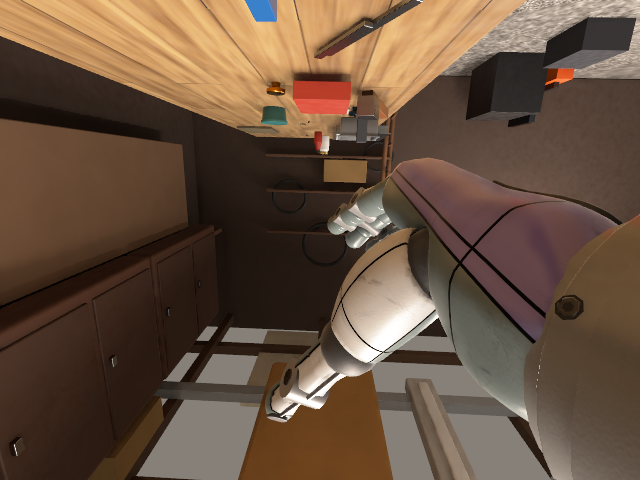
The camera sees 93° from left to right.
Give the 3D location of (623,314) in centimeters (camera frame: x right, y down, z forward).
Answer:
(3.7, 0.9, 3.7)

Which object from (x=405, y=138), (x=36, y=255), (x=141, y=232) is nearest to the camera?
(x=36, y=255)

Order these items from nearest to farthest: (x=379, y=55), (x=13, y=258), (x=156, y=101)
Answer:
(x=379, y=55) → (x=13, y=258) → (x=156, y=101)

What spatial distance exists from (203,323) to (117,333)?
1436 millimetres

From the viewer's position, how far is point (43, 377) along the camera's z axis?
1489mm

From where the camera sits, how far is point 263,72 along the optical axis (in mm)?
800

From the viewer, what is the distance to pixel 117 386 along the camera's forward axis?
79.74 inches

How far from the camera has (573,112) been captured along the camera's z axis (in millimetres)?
3820

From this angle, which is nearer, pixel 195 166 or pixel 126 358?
pixel 126 358

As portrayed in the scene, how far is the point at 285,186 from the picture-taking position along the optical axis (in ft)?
13.684

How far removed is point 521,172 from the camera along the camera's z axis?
4.012m

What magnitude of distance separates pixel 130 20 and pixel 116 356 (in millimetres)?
2125

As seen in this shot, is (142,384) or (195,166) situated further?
(195,166)

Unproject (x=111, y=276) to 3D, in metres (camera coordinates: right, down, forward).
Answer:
(-1.339, 0.234, 1.962)

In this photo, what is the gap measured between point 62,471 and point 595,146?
5.911m

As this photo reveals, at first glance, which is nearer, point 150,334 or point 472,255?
point 472,255

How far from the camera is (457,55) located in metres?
0.643

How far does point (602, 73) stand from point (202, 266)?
16.678ft

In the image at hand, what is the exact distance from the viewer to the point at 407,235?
9.1 cm

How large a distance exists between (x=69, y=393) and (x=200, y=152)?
318.4 centimetres

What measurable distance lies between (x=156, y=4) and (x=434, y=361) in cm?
425.4

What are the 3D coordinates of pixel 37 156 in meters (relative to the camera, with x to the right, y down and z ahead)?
(-1.538, -0.455, 1.663)

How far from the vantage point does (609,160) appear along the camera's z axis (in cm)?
393.6
